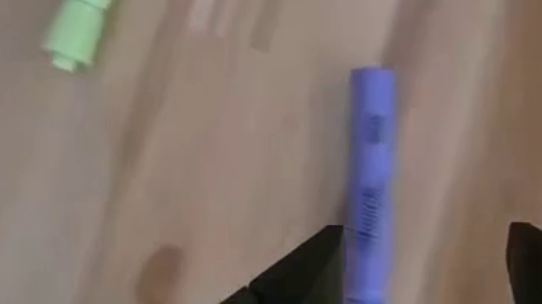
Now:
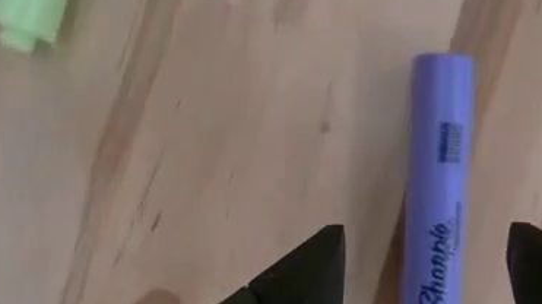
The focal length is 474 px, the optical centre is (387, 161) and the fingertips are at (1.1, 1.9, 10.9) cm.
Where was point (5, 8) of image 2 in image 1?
[56, 41]
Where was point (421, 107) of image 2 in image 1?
[356, 109]
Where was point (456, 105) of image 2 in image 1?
[381, 108]
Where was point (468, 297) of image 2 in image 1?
[397, 243]
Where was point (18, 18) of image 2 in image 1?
[64, 48]
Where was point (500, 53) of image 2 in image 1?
[416, 67]
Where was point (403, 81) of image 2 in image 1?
[346, 89]
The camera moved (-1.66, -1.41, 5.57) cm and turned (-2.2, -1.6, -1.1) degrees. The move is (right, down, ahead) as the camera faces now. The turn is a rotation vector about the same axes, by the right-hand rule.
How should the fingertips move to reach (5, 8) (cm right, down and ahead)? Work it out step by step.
In image 1: (56, 41)
Lens distortion: small
Corrected for the turn = (56, 41) rotated by (2.2, 1.6, 1.1) degrees = (74, 18)
Parallax in x = 74 - 5 = 69 px
Pixels from centre = 74 - 387 = -313 px
Depth = (focal length * move right - pixels from centre * move ahead) / parallax = (474 * (-1.66) - (-313) * 5.57) / 69 = (-786.84 - (-1743.41)) / 69 = 956.57 / 69 = 13.9 cm
Right of the camera ≈ -11.4 cm
Down from the camera ≈ -4.5 cm
From the fingertips = (right, down, depth) - fingertips = (-11.4, -4.5, 13.9) - (1.1, 1.9, 10.9) = (-12.5, -6.4, 3.0) cm
Between the fingers? no
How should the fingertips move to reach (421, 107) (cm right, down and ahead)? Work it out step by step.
In image 1: (356, 109)
Lens distortion: small
Corrected for the turn = (356, 109) rotated by (2.2, 1.6, 1.1) degrees = (370, 90)
Parallax in x = 370 - 421 = -51 px
Pixels from centre = 370 - 387 = -17 px
Depth = (focal length * move right - pixels from centre * move ahead) / parallax = (474 * (-1.66) - (-17) * 5.57) / (-51) = (-786.84 - (-94.69)) / (-51) = -692.15 / (-51) = 13.6 cm
Right of the camera = (x - centre x) * depth / focal length = (421 - 387) * 13.6 / 474 = 1.0 cm
Down from the camera = (y - centre y) * depth / focal length = (107 - 161) * 13.6 / 474 = -1.5 cm
From the fingertips = (right, down, depth) - fingertips = (1.0, -1.5, 13.6) - (1.1, 1.9, 10.9) = (-0.1, -3.4, 2.7) cm
Between the fingers? no
